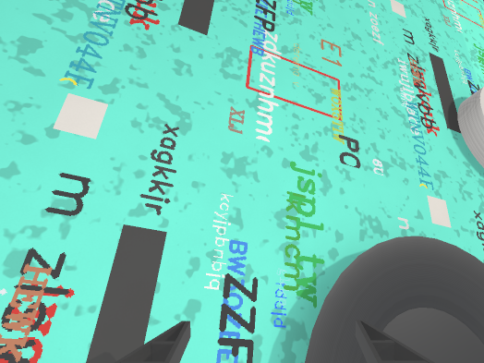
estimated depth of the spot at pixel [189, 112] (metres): 0.197
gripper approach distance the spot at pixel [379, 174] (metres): 0.125
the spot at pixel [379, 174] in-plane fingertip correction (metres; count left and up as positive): (-0.079, +0.050)
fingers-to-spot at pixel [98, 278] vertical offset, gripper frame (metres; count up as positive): +0.012
